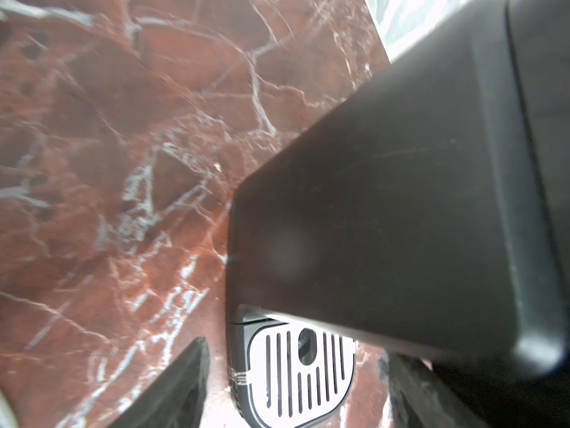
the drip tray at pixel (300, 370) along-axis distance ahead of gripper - 1.7 inches.
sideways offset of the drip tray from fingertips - Right by 0.1 inches.
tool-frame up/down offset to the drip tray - Down by 3.3 inches.
